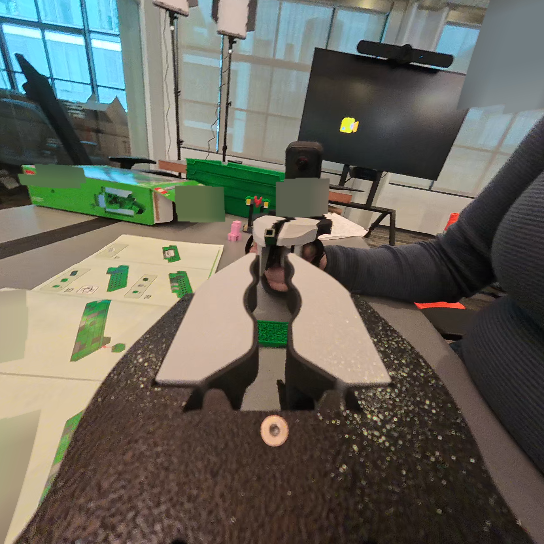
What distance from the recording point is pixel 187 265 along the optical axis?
35.0 cm

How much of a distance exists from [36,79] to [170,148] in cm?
356.1

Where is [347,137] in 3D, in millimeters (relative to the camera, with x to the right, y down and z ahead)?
(847, -1505, 2550)

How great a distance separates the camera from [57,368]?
0.166 m

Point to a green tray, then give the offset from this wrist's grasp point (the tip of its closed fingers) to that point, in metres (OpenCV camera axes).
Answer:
[235,180], offset (-0.099, -0.241, 0.476)

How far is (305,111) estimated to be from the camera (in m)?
2.468

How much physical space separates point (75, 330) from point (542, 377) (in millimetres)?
363

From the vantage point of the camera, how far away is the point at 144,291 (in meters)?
0.273

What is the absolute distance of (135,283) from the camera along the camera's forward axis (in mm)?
282

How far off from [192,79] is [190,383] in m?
4.935

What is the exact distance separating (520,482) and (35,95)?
140.3cm

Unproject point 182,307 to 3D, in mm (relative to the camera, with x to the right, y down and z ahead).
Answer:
(-34, 14, 88)

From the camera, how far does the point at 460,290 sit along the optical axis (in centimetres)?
34.2

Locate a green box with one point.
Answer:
(97, 194)

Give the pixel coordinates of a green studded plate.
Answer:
(272,332)

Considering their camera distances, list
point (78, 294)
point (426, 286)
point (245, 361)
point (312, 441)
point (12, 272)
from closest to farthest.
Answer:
point (312, 441), point (245, 361), point (78, 294), point (12, 272), point (426, 286)

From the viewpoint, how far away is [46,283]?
257 millimetres

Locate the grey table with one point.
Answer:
[412,339]

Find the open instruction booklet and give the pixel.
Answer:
[117, 294]

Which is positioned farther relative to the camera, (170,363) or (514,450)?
(514,450)

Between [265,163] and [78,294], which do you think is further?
[265,163]

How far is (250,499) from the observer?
0.133ft
